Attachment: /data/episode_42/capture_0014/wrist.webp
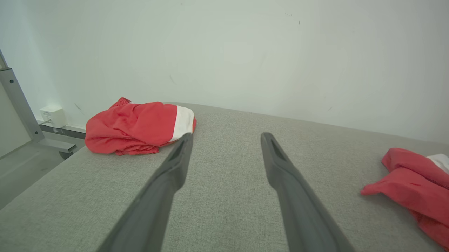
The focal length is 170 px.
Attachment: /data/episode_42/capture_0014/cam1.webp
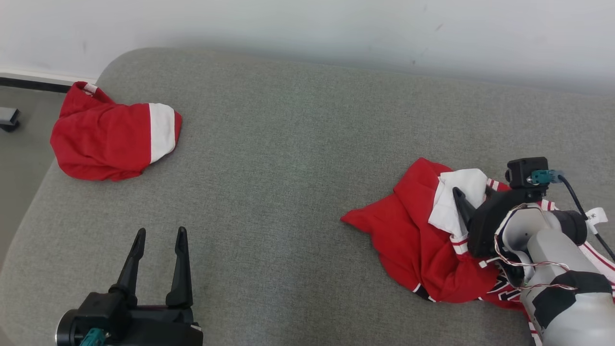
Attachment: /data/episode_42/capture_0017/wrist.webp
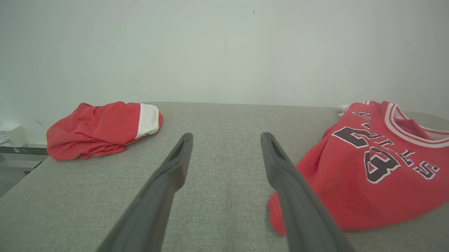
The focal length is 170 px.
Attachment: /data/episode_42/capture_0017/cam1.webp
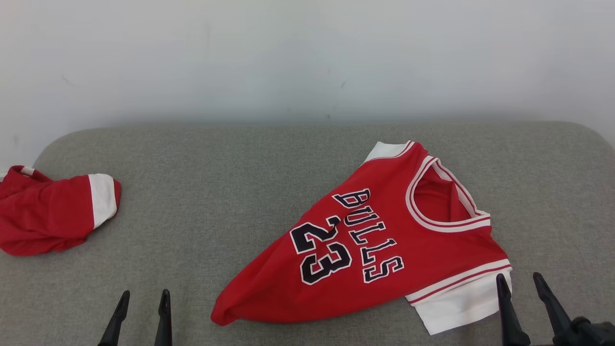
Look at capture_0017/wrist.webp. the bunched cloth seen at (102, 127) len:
19.9 centimeters
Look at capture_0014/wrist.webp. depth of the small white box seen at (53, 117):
73.5 centimeters
